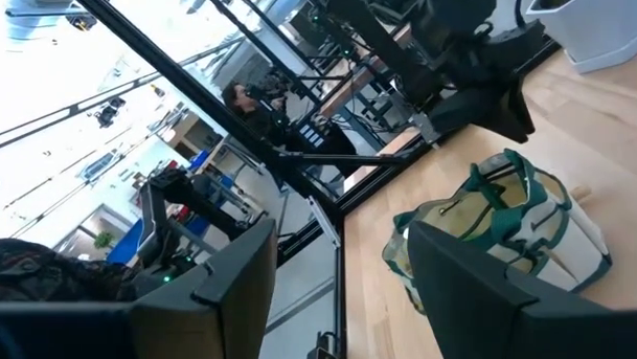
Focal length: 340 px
**Question:** Pixel (517, 242) closer than pixel (464, 349)?
**Answer:** No.

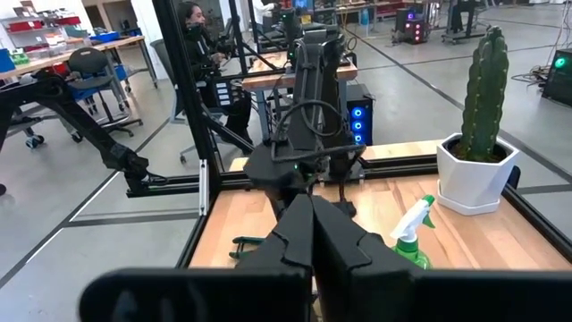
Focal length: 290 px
**Question:** Pixel (19, 169) closer than pixel (566, 212)?
**Answer:** No.

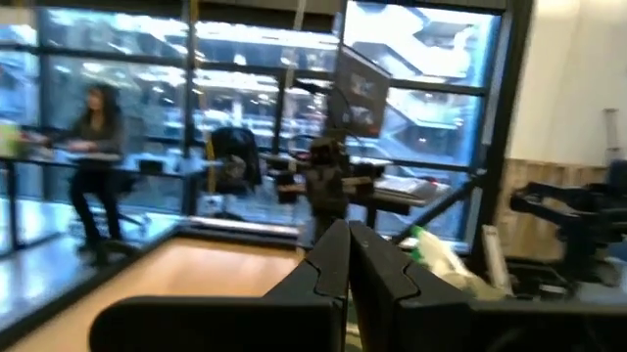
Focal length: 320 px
**Question:** Pixel (20, 157) closer than pixel (25, 33)?
**Answer:** Yes.

